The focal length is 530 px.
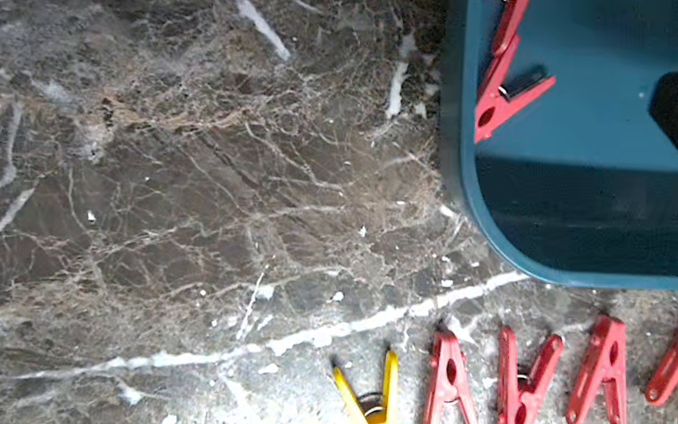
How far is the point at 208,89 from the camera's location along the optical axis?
24.3 cm

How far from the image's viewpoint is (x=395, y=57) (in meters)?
0.25

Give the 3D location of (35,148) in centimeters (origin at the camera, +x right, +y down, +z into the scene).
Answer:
(-12.8, -2.6, 23.7)

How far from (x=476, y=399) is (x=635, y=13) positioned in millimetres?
203

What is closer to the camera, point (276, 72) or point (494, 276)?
point (276, 72)

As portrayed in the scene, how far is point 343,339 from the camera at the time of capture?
0.859 ft

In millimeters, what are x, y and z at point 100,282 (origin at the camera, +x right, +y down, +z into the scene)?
(-103, 28, 245)

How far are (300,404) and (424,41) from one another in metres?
0.17

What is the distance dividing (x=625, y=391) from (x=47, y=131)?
0.977ft

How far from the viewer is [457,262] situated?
266 millimetres

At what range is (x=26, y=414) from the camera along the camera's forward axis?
0.25m

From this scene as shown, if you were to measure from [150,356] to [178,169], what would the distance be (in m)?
0.08

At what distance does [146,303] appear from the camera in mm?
249

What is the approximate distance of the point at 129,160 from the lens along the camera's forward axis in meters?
0.24

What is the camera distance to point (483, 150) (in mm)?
258

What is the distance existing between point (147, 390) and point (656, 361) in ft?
0.85

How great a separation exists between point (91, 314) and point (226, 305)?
0.188 ft

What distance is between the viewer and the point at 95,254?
244 mm

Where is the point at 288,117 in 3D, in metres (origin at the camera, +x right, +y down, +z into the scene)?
(-0.023, -0.041, 0.249)

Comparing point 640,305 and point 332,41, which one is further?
point 640,305

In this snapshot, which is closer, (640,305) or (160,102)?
(160,102)
